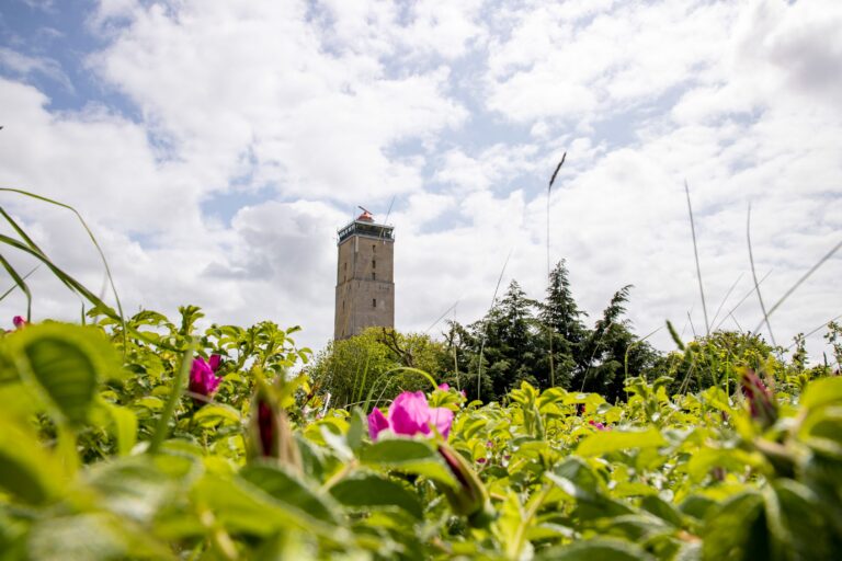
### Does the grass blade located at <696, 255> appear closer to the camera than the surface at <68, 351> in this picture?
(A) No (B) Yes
A

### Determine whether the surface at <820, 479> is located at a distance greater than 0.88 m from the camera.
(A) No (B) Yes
B

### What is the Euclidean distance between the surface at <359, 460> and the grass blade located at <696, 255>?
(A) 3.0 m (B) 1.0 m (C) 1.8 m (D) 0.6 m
B

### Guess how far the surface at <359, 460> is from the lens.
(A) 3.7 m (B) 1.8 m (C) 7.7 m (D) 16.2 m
B

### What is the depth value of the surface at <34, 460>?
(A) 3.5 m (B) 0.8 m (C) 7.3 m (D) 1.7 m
D

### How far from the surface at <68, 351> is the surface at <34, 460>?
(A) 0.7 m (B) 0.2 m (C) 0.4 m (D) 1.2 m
B

